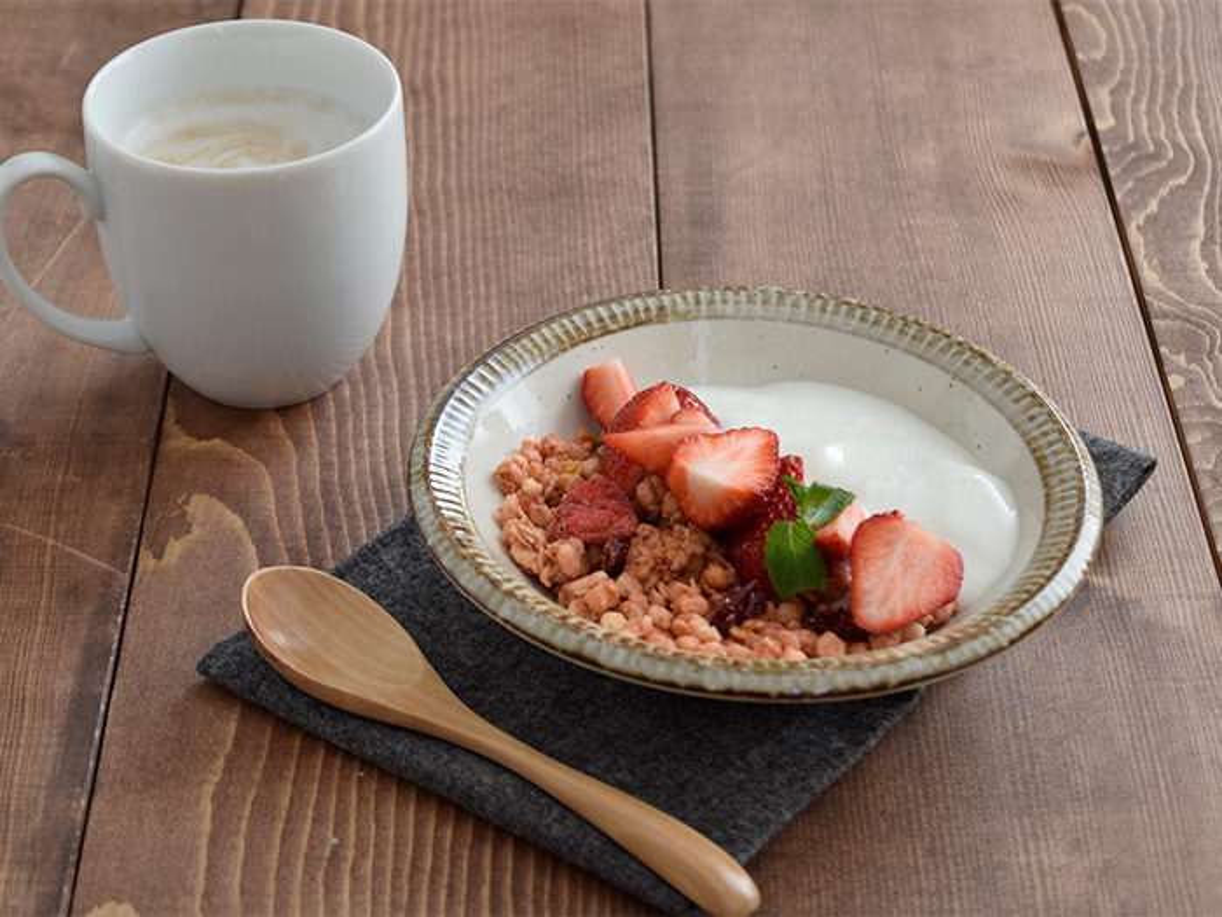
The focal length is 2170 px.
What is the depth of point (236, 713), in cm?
54.1
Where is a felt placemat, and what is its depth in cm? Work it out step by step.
Location: (596, 720)
Opposite edges: (205, 671), (1112, 517)
Size in pixels = √((1112 − 205)² + (671 − 517)²) = 920 px
True size ≈ 22.3 cm
Depth = focal length × true size / size in pixels = 2170 × 22.3 / 920 = 52.6 cm
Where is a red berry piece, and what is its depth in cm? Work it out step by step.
Location: (899, 573)
Opposite edges: (861, 627), (929, 531)
Size in pixels = √((929 − 861)² + (627 − 531)²) = 118 px
True size ≈ 2.8 cm
Depth = focal length × true size / size in pixels = 2170 × 2.8 / 118 = 51.5 cm
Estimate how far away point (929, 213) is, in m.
0.74
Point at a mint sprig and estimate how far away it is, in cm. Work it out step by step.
Location: (800, 538)
Opposite edges: (781, 596), (823, 484)
Size in pixels = √((823 − 781)² + (596 − 484)²) = 120 px
True size ≈ 2.9 cm
Depth = focal length × true size / size in pixels = 2170 × 2.9 / 120 = 52.4 cm
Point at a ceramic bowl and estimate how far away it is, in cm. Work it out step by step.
Location: (756, 357)
Opposite edges: (416, 446), (1097, 493)
Size in pixels = √((1097 − 416)² + (493 − 446)²) = 683 px
True size ≈ 17.9 cm
Depth = focal length × true size / size in pixels = 2170 × 17.9 / 683 = 56.9 cm
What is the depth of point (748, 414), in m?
0.58
